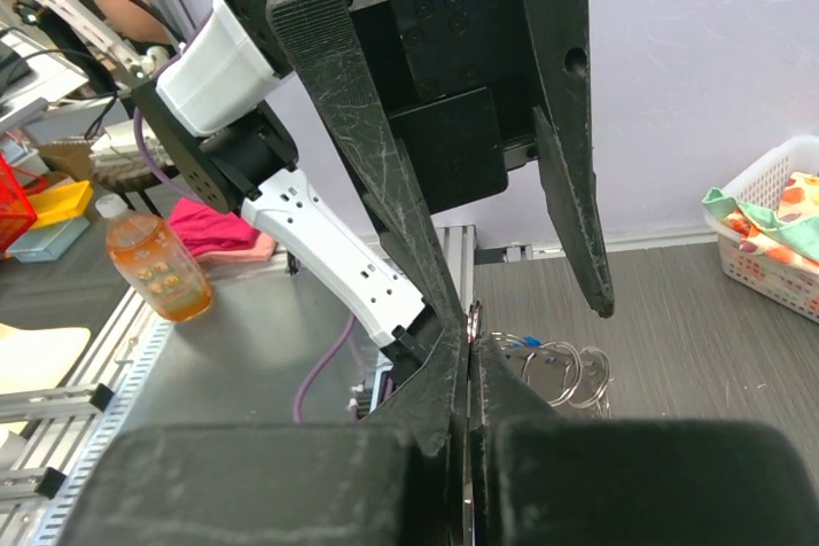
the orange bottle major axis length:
20cm.
